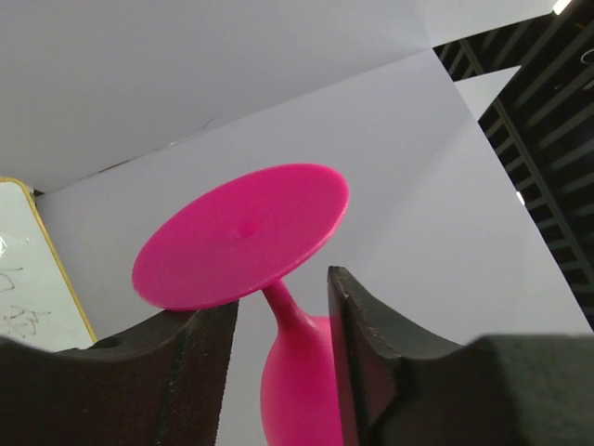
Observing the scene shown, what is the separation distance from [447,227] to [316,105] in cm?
38.1

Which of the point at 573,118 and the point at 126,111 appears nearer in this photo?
the point at 126,111

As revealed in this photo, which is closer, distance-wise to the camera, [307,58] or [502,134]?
[307,58]

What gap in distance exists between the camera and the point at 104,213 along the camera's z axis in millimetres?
804

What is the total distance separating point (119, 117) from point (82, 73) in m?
0.124

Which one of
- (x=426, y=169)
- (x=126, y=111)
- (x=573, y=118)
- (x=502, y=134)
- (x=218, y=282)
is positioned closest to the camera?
(x=218, y=282)

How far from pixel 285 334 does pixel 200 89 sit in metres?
0.648

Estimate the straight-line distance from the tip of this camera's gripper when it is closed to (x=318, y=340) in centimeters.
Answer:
3.0

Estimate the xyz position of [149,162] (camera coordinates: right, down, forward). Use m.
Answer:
(-0.340, -0.148, 0.818)

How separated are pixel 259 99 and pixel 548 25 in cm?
223.3

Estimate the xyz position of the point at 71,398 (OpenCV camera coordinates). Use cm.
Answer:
(-2.9, 2.2, 4.6)

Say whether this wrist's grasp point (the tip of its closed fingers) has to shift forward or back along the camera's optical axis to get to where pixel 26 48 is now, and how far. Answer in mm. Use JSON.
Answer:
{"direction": "forward", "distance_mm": 342}

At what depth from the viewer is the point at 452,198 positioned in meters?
0.727

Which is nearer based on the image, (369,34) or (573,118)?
(369,34)

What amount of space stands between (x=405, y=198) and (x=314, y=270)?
0.773 feet

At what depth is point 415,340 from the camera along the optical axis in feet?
0.239

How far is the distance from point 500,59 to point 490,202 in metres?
2.334

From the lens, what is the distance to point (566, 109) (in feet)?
7.139

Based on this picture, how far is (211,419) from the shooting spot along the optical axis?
103 mm

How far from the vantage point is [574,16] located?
197.2cm

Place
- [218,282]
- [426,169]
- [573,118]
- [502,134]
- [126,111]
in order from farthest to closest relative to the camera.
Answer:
[502,134], [573,118], [426,169], [126,111], [218,282]

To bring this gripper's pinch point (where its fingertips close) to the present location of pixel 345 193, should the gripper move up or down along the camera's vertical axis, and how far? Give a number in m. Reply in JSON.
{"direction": "up", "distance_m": 0.029}

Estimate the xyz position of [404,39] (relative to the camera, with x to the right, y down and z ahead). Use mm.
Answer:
(216, -391, 750)

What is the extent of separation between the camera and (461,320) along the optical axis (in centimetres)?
67.5

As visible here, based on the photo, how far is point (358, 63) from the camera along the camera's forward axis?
0.776 meters

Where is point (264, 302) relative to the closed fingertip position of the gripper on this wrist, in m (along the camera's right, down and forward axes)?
(-0.064, 0.130, 0.580)

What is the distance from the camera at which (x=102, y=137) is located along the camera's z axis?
28.08 inches
